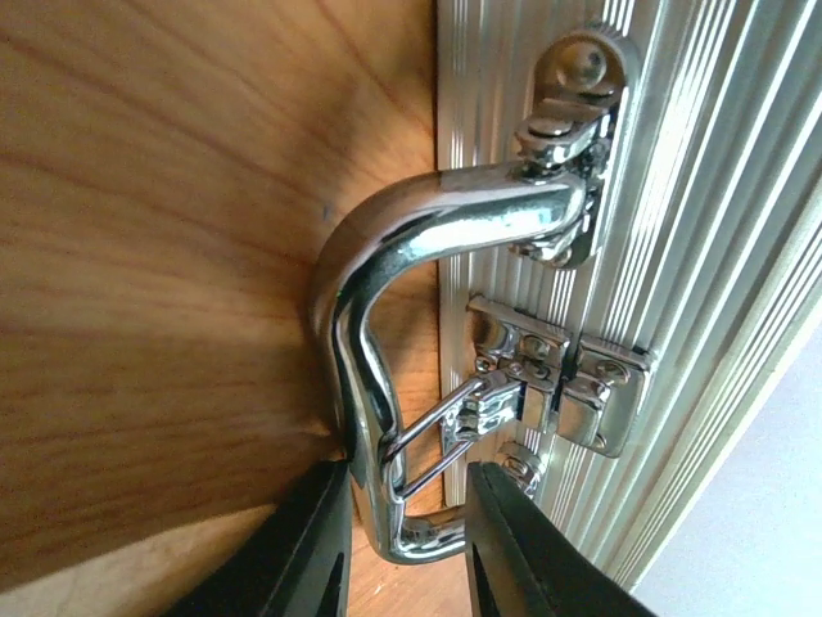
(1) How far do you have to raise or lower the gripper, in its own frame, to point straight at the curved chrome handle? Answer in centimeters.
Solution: 5.6 up
